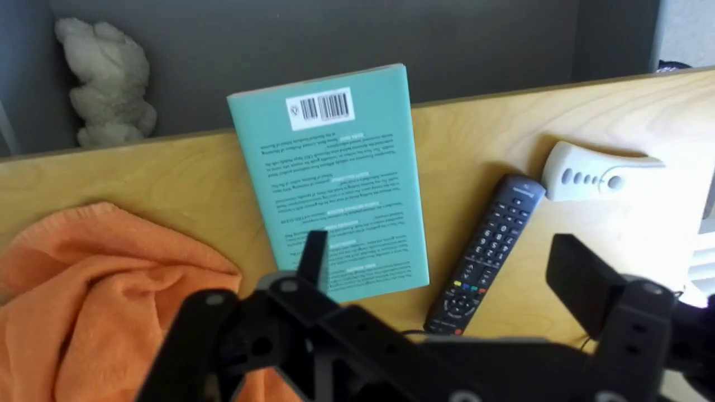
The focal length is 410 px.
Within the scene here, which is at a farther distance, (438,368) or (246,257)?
(246,257)

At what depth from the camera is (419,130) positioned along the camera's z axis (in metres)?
0.412

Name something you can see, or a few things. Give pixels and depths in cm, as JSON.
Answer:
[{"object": "black remote", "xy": [486, 251], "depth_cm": 44.7}, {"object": "white plush toy", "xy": [111, 84], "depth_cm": 51.1}]

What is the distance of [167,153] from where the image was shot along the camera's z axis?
0.395 metres

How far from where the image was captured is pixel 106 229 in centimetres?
40.2

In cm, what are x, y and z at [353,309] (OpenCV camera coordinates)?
(-0.2, 2.5, 9.7)

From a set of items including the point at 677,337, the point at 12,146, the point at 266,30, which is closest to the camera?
the point at 677,337

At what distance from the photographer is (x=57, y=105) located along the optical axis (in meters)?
0.512

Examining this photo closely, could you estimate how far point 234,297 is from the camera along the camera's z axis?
10.8 centimetres

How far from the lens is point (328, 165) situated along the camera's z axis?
1.278 feet

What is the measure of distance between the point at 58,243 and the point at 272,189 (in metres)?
0.217

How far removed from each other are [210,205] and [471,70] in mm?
429

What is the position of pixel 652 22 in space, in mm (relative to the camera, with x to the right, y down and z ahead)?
(334, -206, 469)

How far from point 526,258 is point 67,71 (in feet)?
2.078

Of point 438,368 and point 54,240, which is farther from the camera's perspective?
point 54,240

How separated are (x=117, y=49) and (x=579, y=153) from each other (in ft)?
1.788

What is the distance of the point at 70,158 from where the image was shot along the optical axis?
387 mm

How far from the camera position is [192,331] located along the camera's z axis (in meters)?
0.094
